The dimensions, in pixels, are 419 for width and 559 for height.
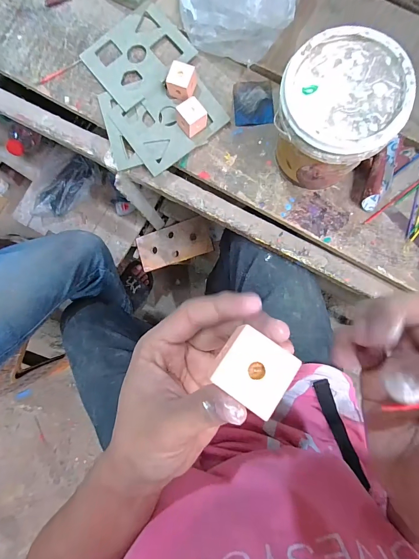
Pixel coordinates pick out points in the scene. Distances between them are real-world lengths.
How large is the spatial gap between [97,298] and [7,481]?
3.253 ft

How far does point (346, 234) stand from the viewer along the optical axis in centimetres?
41.8

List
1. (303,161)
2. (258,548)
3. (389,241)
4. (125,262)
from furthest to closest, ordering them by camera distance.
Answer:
(125,262), (389,241), (303,161), (258,548)

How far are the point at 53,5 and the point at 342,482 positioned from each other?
28.35 inches

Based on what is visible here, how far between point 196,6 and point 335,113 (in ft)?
0.925

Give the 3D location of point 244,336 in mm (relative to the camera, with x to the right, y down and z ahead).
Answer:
(16, 26, 137)

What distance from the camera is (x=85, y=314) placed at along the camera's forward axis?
0.607 m

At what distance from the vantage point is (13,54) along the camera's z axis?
0.470 m

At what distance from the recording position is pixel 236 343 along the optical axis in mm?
136

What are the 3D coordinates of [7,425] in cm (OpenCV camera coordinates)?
(-73.8, 53.3, 110.7)

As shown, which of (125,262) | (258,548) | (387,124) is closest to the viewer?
(258,548)

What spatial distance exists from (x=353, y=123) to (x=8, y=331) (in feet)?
1.901

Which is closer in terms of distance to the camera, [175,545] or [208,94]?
[175,545]

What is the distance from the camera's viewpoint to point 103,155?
1.523ft

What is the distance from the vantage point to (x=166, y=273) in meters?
1.066

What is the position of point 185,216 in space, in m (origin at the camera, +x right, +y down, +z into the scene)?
(-0.058, -0.154, 0.742)

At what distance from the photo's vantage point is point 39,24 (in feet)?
1.539

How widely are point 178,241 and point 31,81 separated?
15.84 inches

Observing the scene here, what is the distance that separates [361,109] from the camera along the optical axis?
30.2cm

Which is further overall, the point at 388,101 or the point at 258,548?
the point at 388,101

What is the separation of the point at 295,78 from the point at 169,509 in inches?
16.57

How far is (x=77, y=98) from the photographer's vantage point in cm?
45.9

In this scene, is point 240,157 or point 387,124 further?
point 240,157
